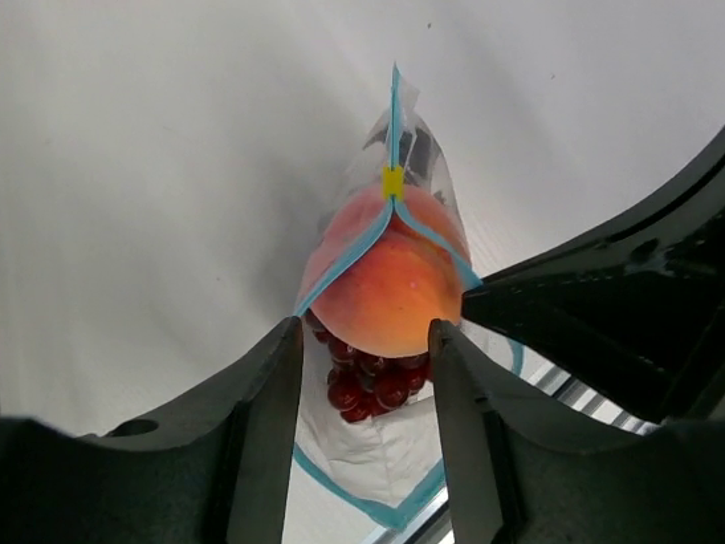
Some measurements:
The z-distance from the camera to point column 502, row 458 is 2.8 inches.
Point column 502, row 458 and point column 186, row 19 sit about 15.2 inches from each other.
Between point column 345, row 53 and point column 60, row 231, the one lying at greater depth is point column 345, row 53.
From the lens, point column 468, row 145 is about 16.6 inches away.
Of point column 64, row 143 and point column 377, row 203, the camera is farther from point column 64, row 143.
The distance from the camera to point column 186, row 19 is 14.4 inches.
